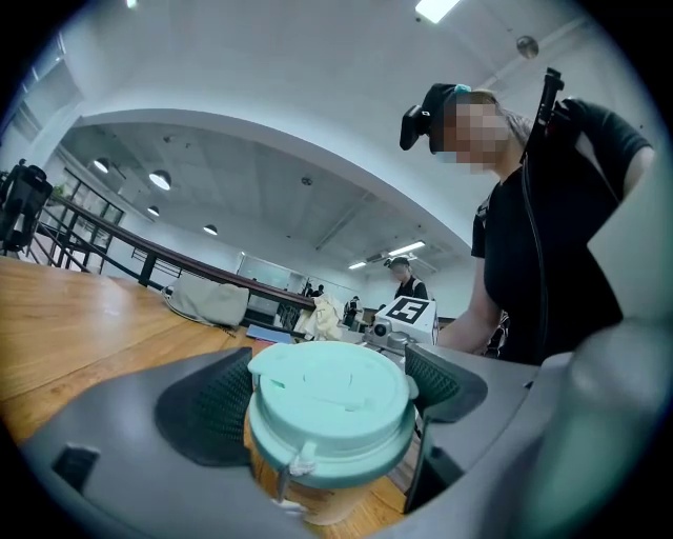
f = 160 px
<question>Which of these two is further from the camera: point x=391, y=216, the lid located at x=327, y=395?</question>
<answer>Point x=391, y=216.</answer>
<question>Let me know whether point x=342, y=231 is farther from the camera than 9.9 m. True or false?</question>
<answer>False.</answer>
